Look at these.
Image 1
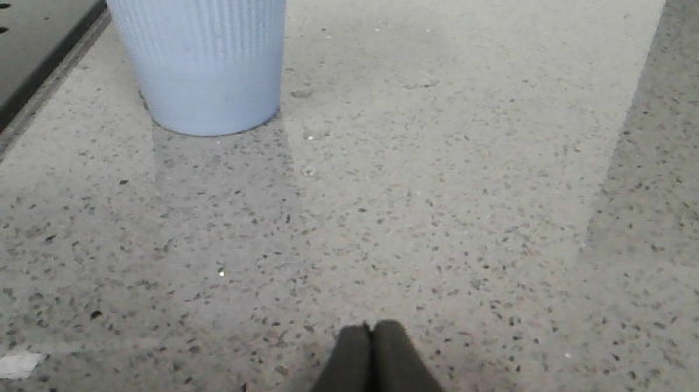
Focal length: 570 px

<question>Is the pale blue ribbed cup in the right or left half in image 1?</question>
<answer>Left.</answer>
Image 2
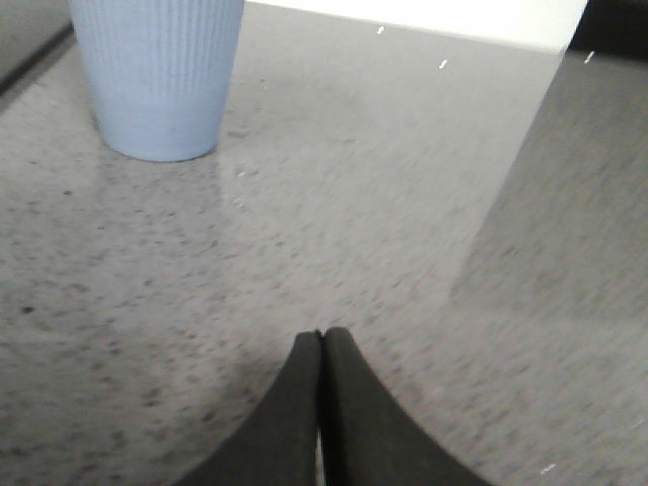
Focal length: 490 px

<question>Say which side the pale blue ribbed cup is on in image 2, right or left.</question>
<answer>Left.</answer>
